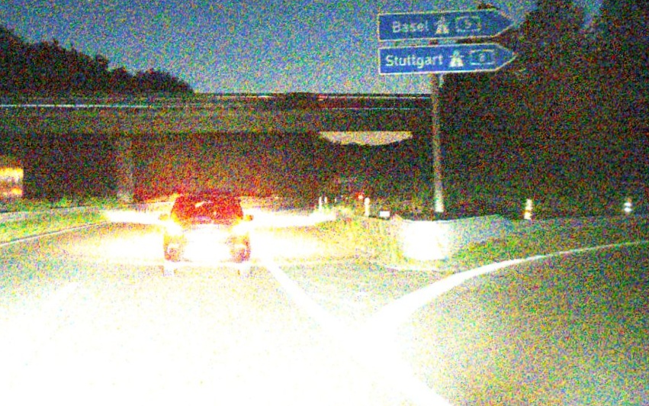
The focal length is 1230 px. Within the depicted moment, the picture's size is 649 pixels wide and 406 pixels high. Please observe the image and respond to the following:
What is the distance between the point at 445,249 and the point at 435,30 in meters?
8.80

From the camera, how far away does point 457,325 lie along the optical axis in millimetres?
15013

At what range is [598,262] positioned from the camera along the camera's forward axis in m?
29.4

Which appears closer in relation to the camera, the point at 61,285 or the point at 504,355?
the point at 504,355

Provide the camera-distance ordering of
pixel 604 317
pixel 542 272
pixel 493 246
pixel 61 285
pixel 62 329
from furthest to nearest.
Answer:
pixel 493 246 > pixel 542 272 > pixel 61 285 > pixel 604 317 > pixel 62 329

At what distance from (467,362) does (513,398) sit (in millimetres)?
1974

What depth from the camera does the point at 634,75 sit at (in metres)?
71.7

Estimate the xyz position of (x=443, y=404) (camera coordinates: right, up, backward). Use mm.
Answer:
(858, -1400, -9206)

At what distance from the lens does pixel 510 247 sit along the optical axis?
31051mm

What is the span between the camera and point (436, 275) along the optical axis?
2414cm

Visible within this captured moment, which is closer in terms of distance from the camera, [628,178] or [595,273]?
[595,273]

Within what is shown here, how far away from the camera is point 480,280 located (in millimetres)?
23215

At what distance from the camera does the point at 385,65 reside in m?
34.1

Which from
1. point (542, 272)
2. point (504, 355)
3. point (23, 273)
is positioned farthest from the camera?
point (542, 272)

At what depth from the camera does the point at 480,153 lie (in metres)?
59.6

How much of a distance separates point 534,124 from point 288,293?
4477 centimetres

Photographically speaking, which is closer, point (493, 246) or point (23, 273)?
point (23, 273)

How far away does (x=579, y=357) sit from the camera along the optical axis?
1229cm

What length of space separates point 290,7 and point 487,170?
2295 centimetres

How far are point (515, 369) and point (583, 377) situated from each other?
619 mm

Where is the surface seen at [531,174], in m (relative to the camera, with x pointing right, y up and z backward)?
(8.37, 1.12, -51.59)

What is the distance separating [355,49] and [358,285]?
1426cm

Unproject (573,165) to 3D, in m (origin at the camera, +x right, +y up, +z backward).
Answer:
(9.92, 1.44, -51.15)
